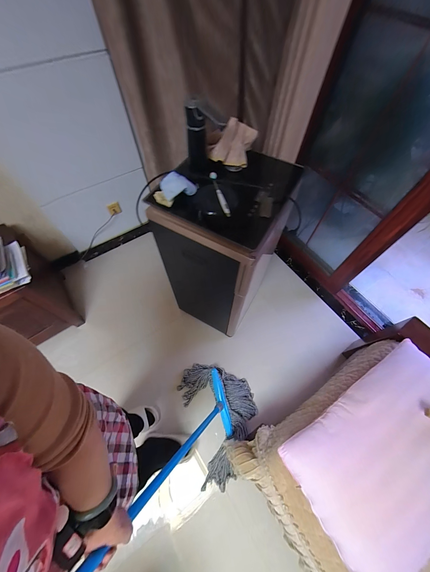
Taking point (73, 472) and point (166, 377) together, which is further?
point (166, 377)

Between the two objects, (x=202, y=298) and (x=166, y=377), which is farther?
(x=166, y=377)

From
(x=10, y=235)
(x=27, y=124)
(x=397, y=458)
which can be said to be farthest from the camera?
(x=10, y=235)

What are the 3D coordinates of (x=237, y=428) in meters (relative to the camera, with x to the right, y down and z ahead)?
(0.116, 0.729, 1.118)

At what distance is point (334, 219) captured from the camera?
1695mm

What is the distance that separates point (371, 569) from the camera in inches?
21.42

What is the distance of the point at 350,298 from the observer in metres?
1.516

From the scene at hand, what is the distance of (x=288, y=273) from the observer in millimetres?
1488

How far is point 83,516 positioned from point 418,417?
883 millimetres

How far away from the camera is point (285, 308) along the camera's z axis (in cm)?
143.5

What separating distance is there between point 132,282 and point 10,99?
3.437ft

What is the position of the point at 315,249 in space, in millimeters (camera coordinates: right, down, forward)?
(839, -309, 1826)

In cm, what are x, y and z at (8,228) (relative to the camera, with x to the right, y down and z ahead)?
(-102.8, -28.6, 108.9)

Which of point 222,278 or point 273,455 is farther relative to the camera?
point 222,278

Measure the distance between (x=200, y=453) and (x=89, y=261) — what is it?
4.588 feet

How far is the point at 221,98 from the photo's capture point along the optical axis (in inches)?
26.83

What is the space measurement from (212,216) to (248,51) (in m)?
0.534

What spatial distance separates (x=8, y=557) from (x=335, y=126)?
1706 mm

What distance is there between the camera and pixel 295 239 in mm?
1516

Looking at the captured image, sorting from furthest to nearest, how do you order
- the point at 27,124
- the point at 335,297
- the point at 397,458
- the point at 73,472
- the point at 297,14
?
the point at 335,297 → the point at 27,124 → the point at 297,14 → the point at 397,458 → the point at 73,472

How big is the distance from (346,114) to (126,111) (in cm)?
108.4

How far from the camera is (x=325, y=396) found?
874 mm

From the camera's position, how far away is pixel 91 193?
4.109ft
